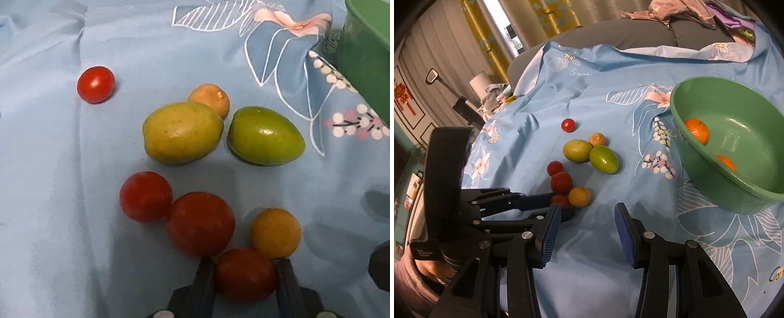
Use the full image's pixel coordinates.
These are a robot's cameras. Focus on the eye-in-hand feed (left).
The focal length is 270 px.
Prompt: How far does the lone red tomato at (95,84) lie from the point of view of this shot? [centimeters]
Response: Close to 17.7 centimeters.

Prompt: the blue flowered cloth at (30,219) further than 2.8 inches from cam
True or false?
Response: True

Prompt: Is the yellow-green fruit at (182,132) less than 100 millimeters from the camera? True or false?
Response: False

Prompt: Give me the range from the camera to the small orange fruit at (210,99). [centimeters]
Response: 16.2 centimeters, roughly.

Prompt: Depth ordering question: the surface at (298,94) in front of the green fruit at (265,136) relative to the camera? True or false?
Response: False

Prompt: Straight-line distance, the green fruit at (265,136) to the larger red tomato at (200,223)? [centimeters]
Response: Looks like 5.9 centimeters.

